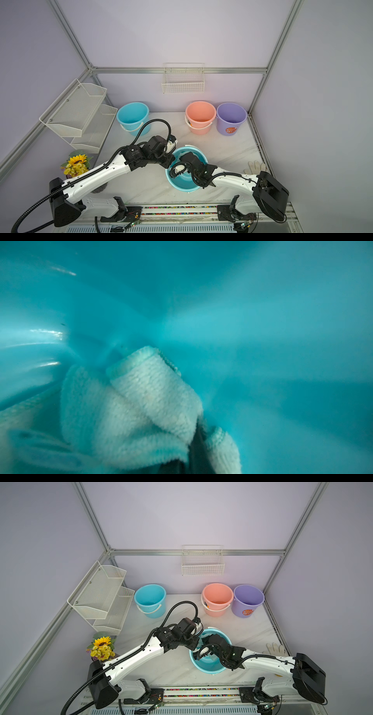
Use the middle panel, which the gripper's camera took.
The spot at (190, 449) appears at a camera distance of 6.5 centimetres.
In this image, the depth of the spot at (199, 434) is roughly 7.4 centimetres.
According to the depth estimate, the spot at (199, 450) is 6.4 centimetres from the camera.
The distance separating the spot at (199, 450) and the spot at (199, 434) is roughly 1.0 centimetres.
